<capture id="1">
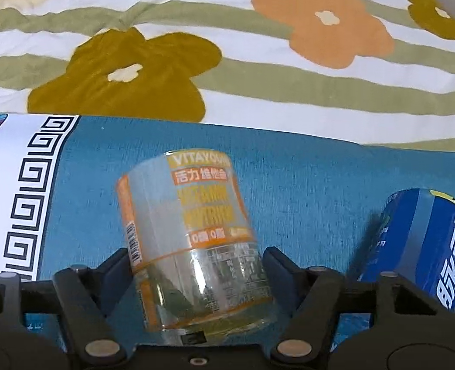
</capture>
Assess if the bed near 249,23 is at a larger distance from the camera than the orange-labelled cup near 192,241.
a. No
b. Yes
b.
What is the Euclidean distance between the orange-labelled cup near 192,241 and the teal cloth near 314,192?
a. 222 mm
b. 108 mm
b.
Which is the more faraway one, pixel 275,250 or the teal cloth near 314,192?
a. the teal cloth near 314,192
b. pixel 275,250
a.
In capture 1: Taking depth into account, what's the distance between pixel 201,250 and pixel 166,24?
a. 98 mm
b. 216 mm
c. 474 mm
c.
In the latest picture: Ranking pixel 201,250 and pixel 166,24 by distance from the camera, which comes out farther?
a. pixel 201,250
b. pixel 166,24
b.
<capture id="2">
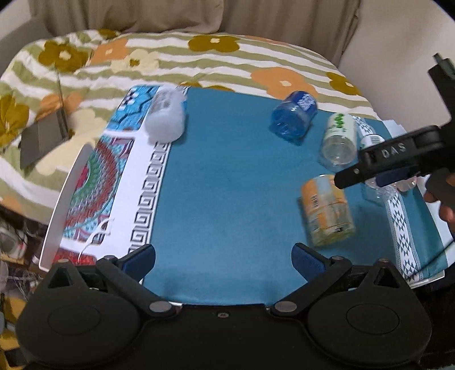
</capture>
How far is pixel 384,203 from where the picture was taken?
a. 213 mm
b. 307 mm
b.
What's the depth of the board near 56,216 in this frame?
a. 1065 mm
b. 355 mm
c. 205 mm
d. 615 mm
c.
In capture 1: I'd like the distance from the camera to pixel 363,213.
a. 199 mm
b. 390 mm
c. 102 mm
a.
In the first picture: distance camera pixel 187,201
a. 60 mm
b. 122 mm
b.
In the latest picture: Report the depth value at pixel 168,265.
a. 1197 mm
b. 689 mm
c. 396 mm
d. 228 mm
d.
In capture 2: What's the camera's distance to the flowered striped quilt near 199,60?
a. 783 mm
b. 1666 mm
a.
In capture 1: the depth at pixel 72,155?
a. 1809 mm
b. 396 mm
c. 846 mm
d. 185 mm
d.
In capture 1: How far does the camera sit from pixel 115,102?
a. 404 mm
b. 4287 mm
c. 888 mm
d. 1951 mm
a.
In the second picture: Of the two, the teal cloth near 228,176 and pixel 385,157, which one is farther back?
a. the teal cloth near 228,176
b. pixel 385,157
a.
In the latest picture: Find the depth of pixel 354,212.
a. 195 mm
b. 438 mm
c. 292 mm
c.
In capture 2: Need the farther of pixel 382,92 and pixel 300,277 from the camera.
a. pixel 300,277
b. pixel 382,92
b.
